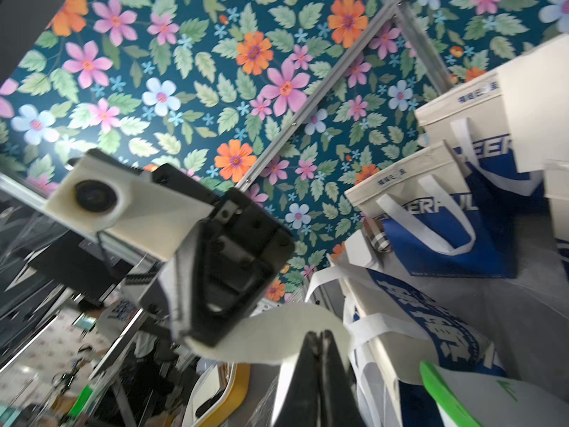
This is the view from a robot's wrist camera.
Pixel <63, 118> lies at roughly 69.6 cm from the camera.
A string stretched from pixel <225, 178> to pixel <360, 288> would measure 58.8 cm.
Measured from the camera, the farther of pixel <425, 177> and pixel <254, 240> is pixel <425, 177>.
